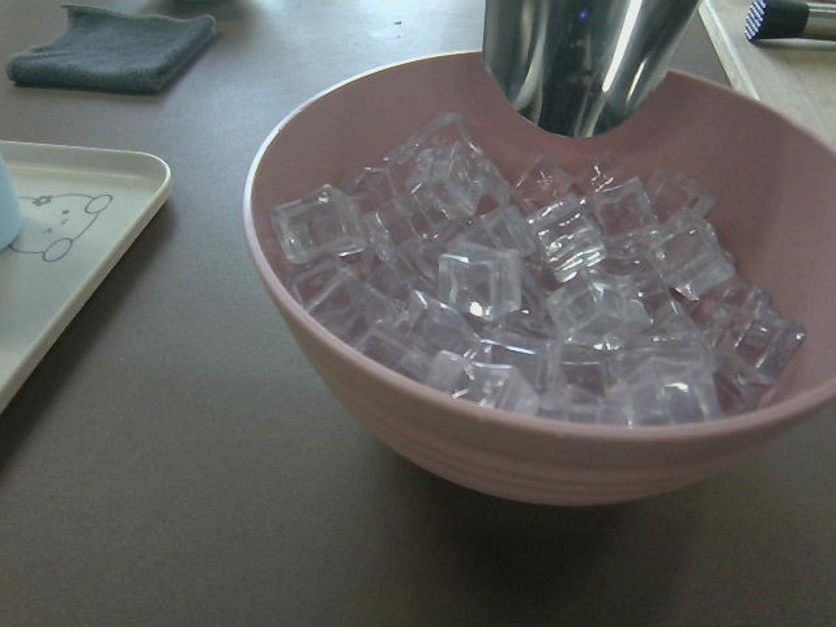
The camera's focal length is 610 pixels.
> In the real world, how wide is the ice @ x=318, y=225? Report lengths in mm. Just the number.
20
